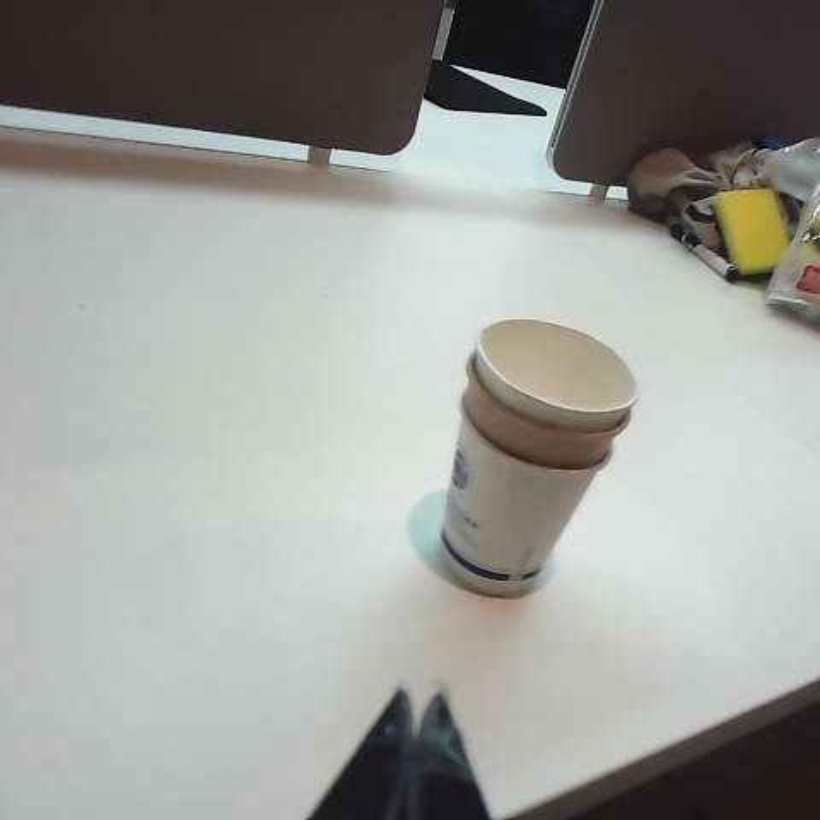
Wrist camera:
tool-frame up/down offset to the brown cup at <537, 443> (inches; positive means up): -3.3
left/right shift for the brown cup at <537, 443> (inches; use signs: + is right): +1.0
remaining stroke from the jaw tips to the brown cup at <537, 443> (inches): 8.1
